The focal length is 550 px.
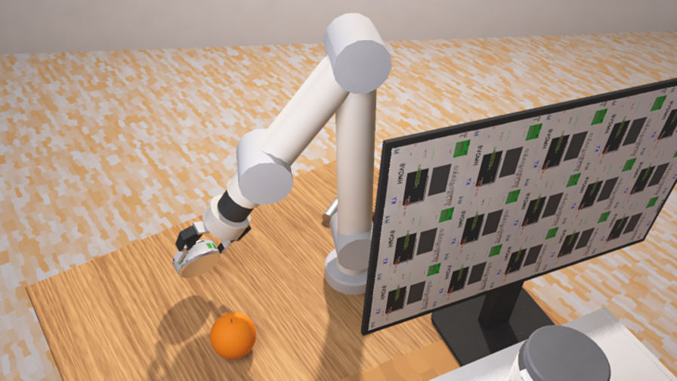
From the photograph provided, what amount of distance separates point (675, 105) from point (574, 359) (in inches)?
20.08

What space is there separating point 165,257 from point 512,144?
0.772 meters

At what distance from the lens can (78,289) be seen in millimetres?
1099

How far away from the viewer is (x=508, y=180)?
77.4cm

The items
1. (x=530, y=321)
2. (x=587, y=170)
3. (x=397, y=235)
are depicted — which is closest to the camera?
(x=397, y=235)

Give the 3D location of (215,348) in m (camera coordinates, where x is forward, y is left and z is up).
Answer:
(0.961, 0.213, -0.273)

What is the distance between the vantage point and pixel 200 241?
102.9cm

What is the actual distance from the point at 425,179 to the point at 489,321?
461mm

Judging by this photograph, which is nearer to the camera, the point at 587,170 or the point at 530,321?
the point at 587,170

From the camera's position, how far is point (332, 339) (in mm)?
1036

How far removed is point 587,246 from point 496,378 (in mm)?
454

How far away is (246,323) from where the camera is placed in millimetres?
974

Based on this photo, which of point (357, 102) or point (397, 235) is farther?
point (357, 102)

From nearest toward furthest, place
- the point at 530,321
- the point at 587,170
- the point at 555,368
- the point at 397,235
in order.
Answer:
1. the point at 555,368
2. the point at 397,235
3. the point at 587,170
4. the point at 530,321

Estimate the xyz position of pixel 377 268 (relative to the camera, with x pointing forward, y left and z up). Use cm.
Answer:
(77.9, -5.5, -11.0)

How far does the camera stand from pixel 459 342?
1.030 m

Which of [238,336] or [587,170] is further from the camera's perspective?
[238,336]

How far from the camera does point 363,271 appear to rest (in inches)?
43.98

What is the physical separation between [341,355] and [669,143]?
2.150 ft

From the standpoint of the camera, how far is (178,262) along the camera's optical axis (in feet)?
3.337

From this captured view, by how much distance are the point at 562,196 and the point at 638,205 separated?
218 mm

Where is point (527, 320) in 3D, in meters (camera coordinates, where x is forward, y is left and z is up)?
(1.077, -0.368, -0.252)

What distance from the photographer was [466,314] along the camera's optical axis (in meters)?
1.082
